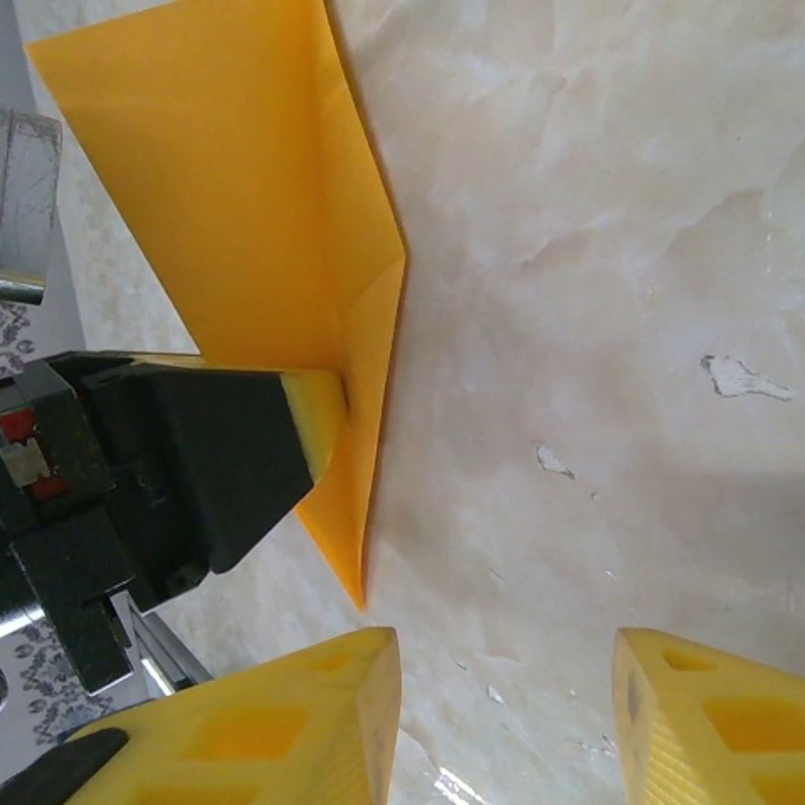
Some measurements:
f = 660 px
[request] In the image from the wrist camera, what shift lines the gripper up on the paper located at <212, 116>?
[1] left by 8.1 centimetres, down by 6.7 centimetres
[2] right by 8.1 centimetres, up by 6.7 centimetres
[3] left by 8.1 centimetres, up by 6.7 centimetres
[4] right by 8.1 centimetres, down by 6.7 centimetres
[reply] [3] left by 8.1 centimetres, up by 6.7 centimetres
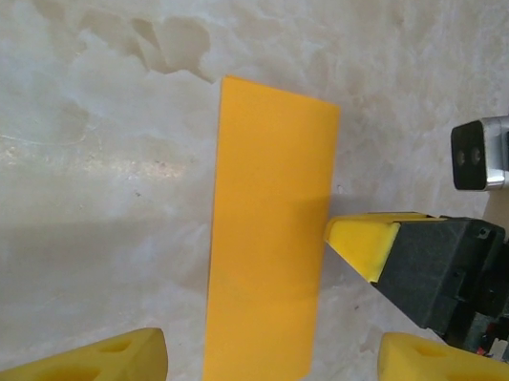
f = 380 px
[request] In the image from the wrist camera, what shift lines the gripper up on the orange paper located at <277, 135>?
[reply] right by 0.3 centimetres, up by 1.4 centimetres
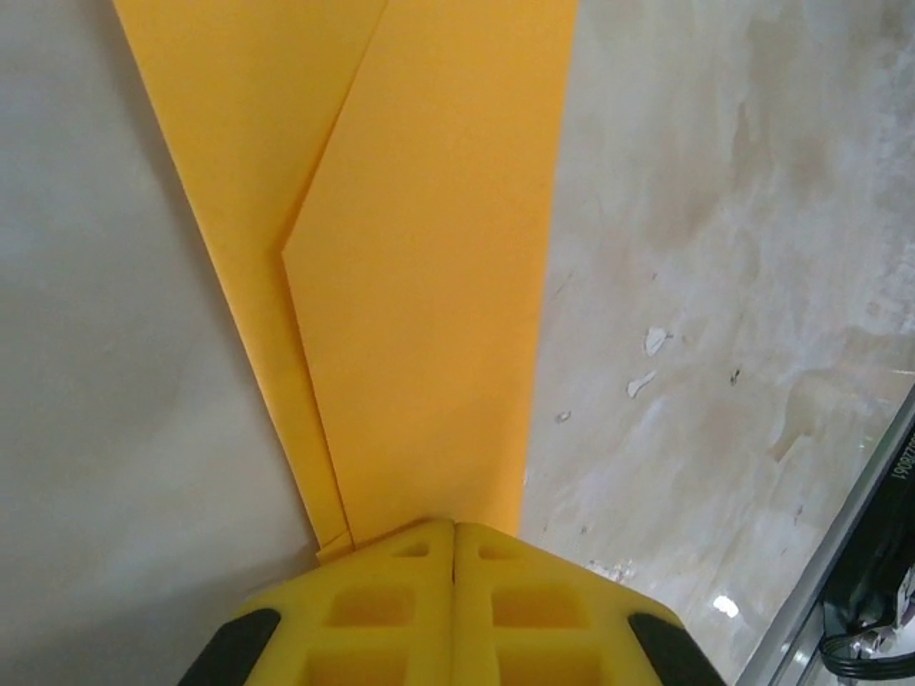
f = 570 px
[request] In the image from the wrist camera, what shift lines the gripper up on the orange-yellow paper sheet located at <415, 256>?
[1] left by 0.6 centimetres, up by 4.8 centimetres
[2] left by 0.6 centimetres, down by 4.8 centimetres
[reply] [1] left by 0.6 centimetres, up by 4.8 centimetres
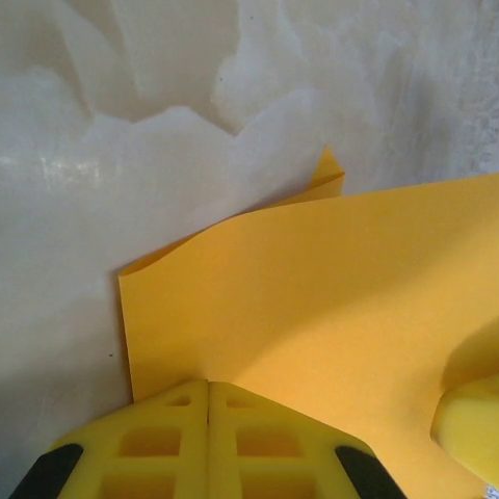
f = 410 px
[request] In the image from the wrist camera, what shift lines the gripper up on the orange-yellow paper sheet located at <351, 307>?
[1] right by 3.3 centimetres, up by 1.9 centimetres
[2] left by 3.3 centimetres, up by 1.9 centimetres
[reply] [1] right by 3.3 centimetres, up by 1.9 centimetres
